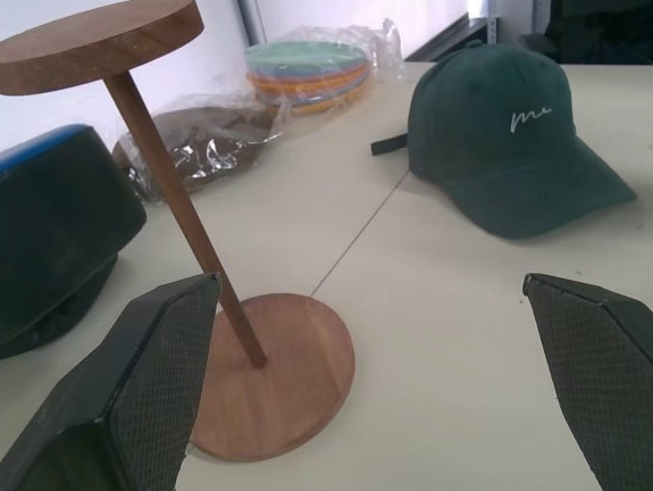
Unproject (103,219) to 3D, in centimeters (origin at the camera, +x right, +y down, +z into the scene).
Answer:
(-19.2, -2.2, 38.9)

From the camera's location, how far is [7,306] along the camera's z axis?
0.320m

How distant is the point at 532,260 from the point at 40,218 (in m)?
0.393

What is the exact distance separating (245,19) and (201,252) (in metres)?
0.945

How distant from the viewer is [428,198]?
0.465 m

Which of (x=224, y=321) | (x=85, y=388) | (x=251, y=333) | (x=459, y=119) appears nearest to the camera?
(x=85, y=388)

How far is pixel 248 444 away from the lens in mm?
281

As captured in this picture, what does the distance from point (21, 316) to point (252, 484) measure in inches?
8.29

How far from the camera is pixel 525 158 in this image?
0.415 m

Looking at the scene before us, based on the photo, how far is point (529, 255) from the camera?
37.6 centimetres

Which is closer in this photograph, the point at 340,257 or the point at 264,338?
the point at 264,338

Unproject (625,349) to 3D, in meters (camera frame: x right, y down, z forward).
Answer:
(0.046, 0.016, 0.067)

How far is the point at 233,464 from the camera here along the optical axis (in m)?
0.283

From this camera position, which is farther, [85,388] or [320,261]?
[320,261]

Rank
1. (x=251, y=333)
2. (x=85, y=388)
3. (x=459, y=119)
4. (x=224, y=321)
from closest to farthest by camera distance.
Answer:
1. (x=85, y=388)
2. (x=251, y=333)
3. (x=224, y=321)
4. (x=459, y=119)

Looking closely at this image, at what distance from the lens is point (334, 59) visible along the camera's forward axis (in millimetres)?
638

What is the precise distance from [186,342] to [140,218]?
1.218 feet

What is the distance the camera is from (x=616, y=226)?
0.384m

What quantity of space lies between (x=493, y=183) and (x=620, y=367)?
0.378m

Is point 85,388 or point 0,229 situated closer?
point 85,388

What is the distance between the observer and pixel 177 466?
7.5 centimetres

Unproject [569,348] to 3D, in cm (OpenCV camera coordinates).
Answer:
(4.6, 1.9, 8.2)

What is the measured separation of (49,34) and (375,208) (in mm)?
330
